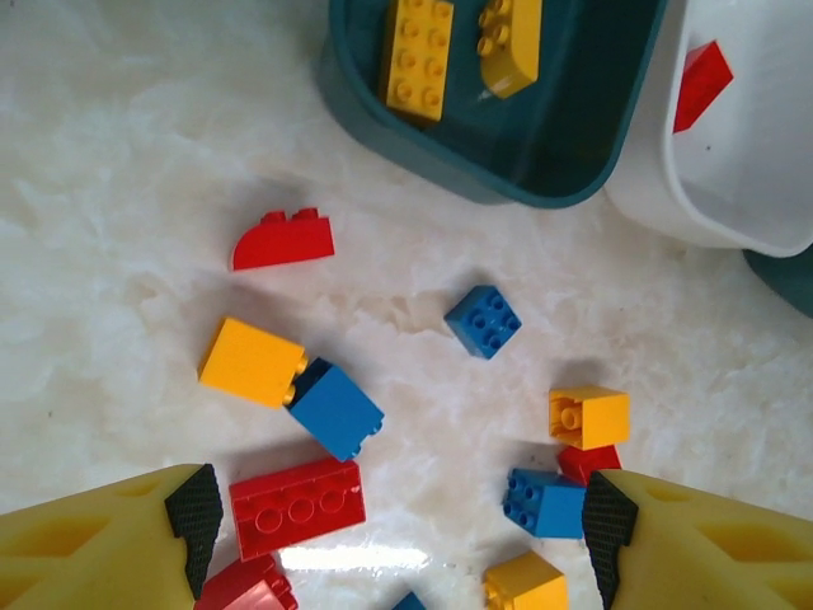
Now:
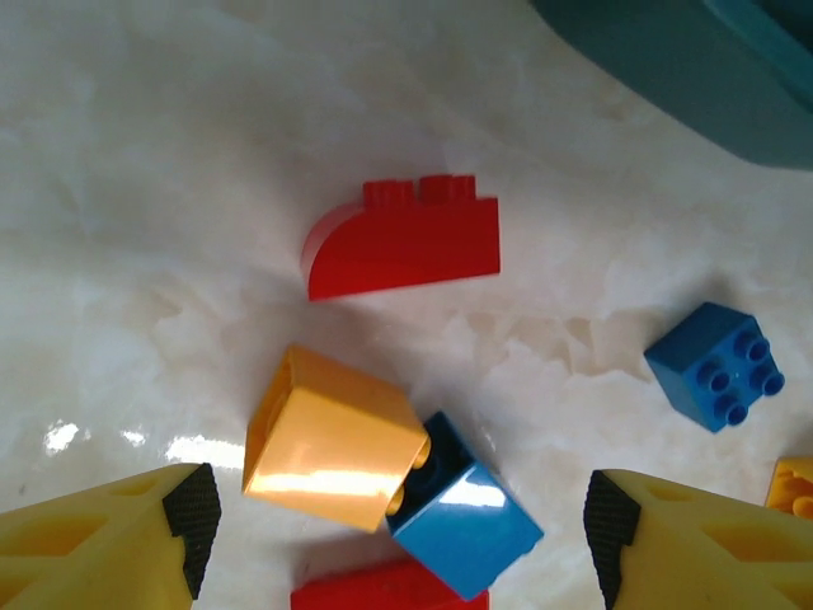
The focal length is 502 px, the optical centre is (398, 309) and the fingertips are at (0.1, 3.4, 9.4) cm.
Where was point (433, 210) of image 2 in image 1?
[295, 222]
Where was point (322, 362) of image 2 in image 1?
[243, 321]
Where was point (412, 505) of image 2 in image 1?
[299, 393]
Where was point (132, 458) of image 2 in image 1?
[123, 390]
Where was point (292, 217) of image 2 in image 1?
[222, 241]
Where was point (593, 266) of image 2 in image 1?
[402, 265]
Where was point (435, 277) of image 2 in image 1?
[299, 257]
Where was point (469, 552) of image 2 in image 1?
[337, 424]
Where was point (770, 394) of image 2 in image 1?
[514, 330]
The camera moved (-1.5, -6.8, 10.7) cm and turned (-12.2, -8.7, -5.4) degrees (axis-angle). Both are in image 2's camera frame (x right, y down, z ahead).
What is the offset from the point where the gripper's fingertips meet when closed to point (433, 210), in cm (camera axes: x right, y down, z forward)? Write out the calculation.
In image 1: (295, 222)
Lens distortion: small
Corrected for the turn = (295, 222) rotated by (12.2, 8.7, 5.4) degrees = (383, 102)
Shift in y = 102 - 210 = -108 px
Pixels from centre = 102 - 309 = -207 px
Depth = (focal length * move down - pixels from centre * move ahead) / shift = (502 * (-6.8) - (-207) * 10.7) / (-108) = (-3413.6 - (-2214.9)) / (-108) = -1198.7 / (-108) = 11.1 cm
Right of the camera = (x - centre x) * depth / focal length = (433 - 398) * 11.1 / 502 = 0.8 cm
Down from the camera = (y - centre y) * depth / focal length = (210 - 309) * 11.1 / 502 = -2.2 cm
From the fingertips = (right, down, depth) - fingertips = (0.8, -2.2, 11.1) - (0.1, 3.4, 9.4) = (0.7, -5.6, 1.7) cm
Between the fingers? no
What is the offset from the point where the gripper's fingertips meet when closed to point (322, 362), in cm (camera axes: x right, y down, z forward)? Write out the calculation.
In image 1: (243, 321)
Lens distortion: small
Corrected for the turn = (243, 321) rotated by (12.2, 8.7, 5.4) degrees = (326, 203)
Shift in y = 203 - 362 = -159 px
Pixels from centre = 203 - 309 = -106 px
Depth = (focal length * move down - pixels from centre * move ahead) / shift = (502 * (-6.8) - (-106) * 10.7) / (-159) = (-3413.6 - (-1134.2)) / (-159) = -2279.4 / (-159) = 14.3 cm
Right of the camera = (x - centre x) * depth / focal length = (322 - 398) * 14.3 / 502 = -2.2 cm
Down from the camera = (y - centre y) * depth / focal length = (362 - 309) * 14.3 / 502 = 1.5 cm
From the fingertips = (right, down, depth) - fingertips = (-2.2, 1.5, 14.3) - (0.1, 3.4, 9.4) = (-2.3, -1.9, 4.9) cm
Between the fingers? no
